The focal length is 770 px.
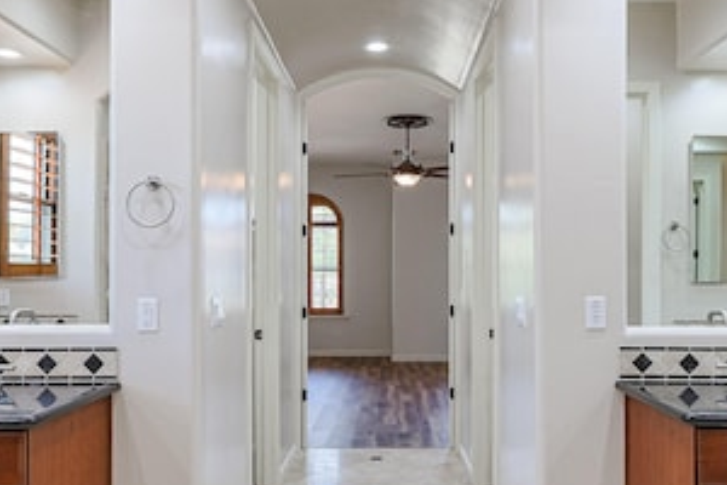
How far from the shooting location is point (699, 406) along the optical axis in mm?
2176

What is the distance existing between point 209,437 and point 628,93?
6.45 ft

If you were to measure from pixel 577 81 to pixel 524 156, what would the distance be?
0.38 m

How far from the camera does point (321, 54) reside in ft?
15.1

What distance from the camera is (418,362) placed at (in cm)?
1044

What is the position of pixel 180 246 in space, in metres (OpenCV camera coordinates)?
(-0.63, 0.01, 2.67)

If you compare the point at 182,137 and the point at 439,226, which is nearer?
the point at 182,137

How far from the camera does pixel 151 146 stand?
270 cm

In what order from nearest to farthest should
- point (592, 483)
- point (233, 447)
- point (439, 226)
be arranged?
point (592, 483), point (233, 447), point (439, 226)

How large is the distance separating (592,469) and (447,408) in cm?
441

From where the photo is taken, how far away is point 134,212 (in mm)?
2683

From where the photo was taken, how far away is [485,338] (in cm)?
441

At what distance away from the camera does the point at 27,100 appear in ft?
9.33

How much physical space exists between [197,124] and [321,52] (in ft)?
6.53

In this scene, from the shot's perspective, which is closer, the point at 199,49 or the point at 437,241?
the point at 199,49

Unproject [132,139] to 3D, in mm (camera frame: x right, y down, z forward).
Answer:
(-798, -354, 2705)

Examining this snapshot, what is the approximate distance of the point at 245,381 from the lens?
3.61 metres

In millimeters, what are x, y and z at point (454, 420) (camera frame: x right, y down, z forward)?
(638, 1246, 5349)

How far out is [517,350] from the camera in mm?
3099

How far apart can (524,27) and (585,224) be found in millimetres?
803

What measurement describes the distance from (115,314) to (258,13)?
1804 mm

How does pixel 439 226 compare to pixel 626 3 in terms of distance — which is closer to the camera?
pixel 626 3

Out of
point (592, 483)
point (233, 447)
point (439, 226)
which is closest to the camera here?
point (592, 483)
